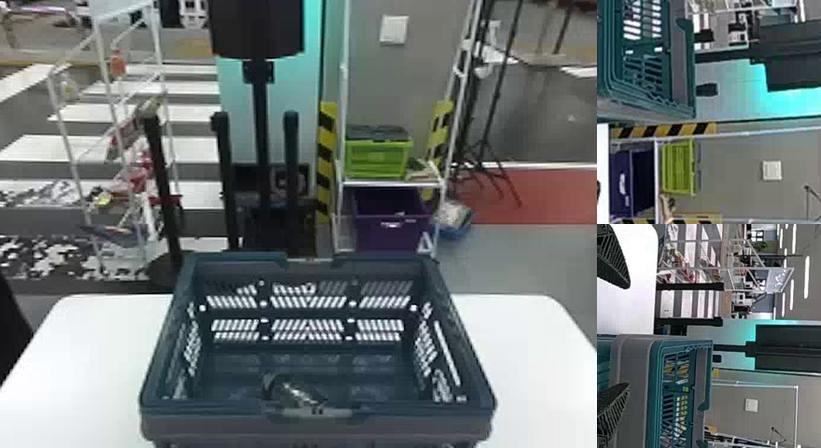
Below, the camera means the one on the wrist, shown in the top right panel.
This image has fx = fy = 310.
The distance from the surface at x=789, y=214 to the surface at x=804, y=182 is 0.23 meters.
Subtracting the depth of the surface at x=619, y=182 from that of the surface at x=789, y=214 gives 0.33 meters.
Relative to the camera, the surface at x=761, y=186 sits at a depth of 2.15 meters.
